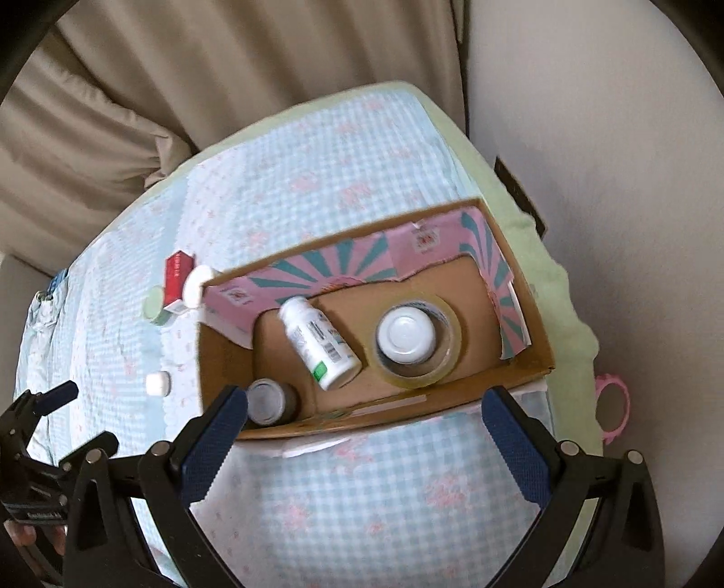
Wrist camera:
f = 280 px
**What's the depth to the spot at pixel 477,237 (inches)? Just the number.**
10.3

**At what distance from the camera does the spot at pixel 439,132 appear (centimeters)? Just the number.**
39.2

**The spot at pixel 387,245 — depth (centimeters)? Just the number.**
26.5

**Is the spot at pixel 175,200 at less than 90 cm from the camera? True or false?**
True.

